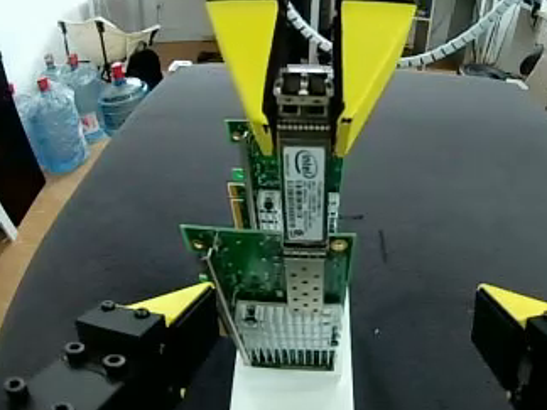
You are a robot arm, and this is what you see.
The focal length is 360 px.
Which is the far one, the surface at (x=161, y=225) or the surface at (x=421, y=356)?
The surface at (x=161, y=225)
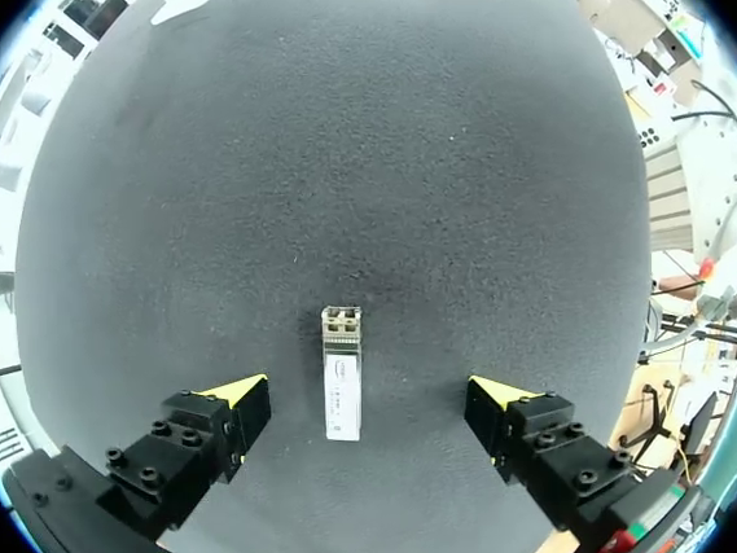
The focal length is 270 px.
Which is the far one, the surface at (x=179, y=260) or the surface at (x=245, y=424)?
The surface at (x=179, y=260)
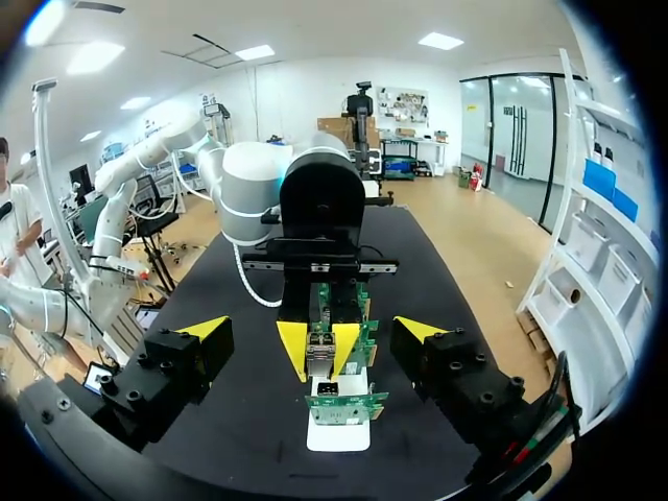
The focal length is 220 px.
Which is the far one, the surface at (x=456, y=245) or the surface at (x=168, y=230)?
The surface at (x=168, y=230)
